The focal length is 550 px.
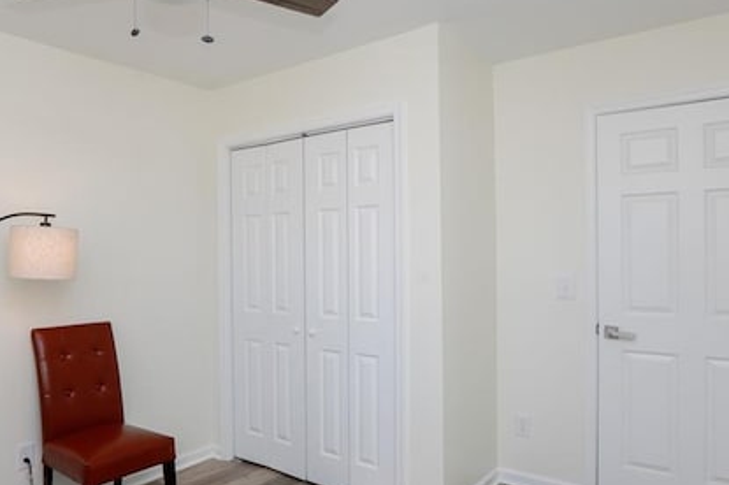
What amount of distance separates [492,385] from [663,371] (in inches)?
34.0

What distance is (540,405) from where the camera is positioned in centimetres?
318

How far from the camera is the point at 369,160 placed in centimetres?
302

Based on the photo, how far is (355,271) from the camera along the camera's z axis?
3.07 m

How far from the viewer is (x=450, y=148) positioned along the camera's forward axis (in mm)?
2825

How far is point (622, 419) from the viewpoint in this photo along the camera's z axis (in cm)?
295

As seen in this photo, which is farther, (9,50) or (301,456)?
(301,456)

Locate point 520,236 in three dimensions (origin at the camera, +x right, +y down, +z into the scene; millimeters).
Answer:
(890, -33, 3257)

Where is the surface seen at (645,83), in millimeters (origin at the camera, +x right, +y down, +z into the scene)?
(1402, -797, 2906)

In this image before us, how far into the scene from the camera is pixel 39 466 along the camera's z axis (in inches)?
106

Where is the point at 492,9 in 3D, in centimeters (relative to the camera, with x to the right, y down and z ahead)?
(58, -106, 259)

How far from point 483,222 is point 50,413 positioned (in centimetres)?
247

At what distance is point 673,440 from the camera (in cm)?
283

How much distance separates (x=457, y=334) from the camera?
286 centimetres

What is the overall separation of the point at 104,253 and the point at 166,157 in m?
0.74

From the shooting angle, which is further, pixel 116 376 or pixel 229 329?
pixel 229 329

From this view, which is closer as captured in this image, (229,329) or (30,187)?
(30,187)

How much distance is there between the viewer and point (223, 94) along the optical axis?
12.0ft

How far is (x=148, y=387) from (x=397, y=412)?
1524 mm

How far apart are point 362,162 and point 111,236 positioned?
1.49m

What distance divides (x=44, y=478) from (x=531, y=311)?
2.71 meters
